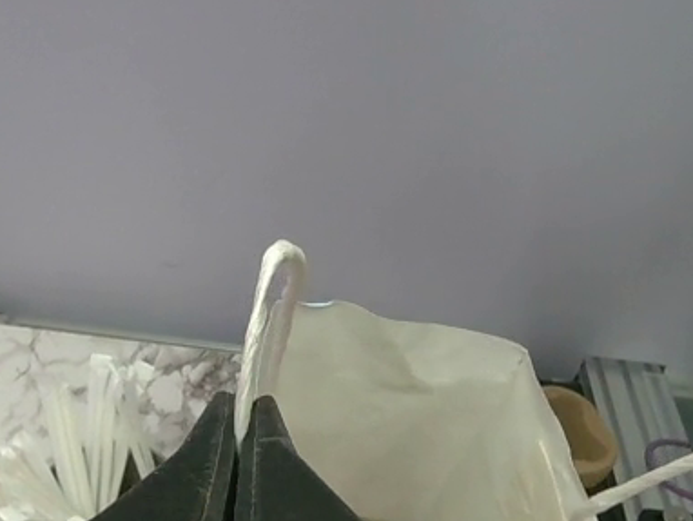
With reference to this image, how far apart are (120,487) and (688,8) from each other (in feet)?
1.920

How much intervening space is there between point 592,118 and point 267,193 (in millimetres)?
313

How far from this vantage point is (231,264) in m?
0.794

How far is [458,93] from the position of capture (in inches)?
26.19

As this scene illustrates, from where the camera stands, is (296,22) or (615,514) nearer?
(296,22)

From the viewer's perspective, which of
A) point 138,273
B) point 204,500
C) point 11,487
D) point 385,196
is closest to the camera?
point 204,500

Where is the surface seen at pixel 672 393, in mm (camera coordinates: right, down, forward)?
(369, 152, 836)

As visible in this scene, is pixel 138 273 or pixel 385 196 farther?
pixel 138 273

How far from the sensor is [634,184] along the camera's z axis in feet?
2.340

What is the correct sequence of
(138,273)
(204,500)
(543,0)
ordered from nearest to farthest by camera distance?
(204,500) → (543,0) → (138,273)

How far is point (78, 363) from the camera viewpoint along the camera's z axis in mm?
762

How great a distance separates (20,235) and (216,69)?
31.6 cm

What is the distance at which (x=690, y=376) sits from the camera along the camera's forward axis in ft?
2.814

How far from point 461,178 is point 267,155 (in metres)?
0.191

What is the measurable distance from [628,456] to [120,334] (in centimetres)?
58.0

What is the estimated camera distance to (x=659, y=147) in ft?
2.259

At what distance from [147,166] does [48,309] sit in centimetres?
26.1

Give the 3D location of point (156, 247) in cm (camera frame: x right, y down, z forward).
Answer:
(-21.3, -1.4, 78.5)

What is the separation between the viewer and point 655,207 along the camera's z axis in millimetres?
728

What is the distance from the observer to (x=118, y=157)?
0.719m

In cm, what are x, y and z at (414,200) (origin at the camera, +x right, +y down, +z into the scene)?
(6.7, -5.9, 73.4)

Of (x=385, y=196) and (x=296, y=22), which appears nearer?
(x=296, y=22)

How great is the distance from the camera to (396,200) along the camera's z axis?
0.735m
